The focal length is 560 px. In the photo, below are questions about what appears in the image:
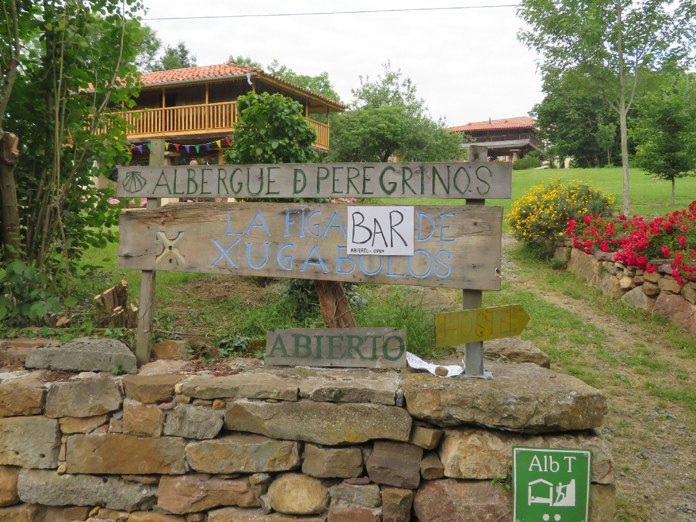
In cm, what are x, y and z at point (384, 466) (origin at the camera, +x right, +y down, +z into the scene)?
(17, 99, 270)

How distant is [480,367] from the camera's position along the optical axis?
113 inches

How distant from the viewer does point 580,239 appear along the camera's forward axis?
855 centimetres

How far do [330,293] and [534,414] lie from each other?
1.28 metres

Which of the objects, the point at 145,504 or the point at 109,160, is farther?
the point at 109,160

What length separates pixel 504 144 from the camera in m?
37.0

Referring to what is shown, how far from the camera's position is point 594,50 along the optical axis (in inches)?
455

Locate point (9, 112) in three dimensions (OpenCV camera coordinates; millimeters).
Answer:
(-2471, -1082, 3968)

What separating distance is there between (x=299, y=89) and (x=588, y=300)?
1291cm

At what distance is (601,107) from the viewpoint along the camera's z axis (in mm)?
29362

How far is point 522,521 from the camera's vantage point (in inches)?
99.6

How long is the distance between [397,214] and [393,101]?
1144 inches

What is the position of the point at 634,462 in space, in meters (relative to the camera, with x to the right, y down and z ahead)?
(1.89, 1.33, 3.74)

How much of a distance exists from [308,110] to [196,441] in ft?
60.0

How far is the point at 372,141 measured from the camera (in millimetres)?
22944

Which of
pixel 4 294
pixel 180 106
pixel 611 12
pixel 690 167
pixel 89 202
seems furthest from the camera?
pixel 180 106

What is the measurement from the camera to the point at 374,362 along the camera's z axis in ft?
9.85

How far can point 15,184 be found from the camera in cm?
405

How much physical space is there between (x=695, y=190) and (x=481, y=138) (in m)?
24.5

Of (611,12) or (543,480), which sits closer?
(543,480)

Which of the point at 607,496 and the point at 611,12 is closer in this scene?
the point at 607,496

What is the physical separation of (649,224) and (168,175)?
6370 millimetres

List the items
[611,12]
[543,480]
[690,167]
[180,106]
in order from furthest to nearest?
[180,106] → [690,167] → [611,12] → [543,480]
